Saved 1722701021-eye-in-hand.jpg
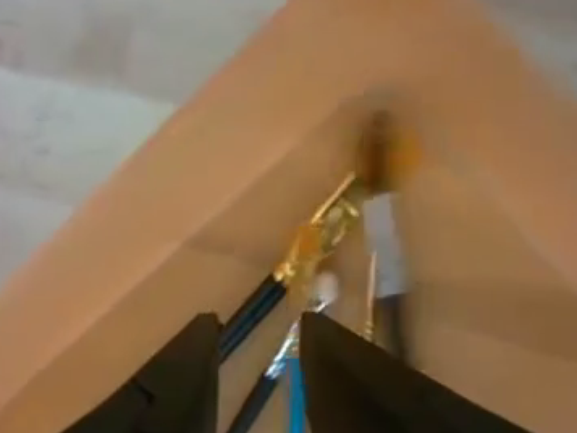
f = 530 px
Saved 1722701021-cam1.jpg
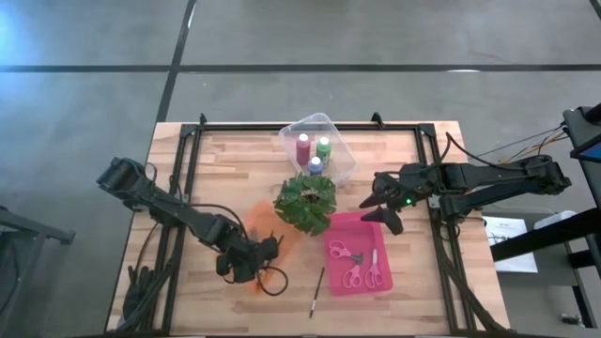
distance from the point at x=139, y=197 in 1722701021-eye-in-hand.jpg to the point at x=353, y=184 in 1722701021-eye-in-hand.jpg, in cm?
7.5
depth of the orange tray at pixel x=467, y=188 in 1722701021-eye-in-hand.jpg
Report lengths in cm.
16.7
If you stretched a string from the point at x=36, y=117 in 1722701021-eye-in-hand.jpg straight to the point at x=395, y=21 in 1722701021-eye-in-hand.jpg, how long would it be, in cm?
13.4
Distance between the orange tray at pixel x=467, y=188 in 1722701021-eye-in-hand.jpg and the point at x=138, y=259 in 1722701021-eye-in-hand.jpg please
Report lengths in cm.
11.2
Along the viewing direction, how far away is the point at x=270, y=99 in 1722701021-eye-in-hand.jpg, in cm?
17.9
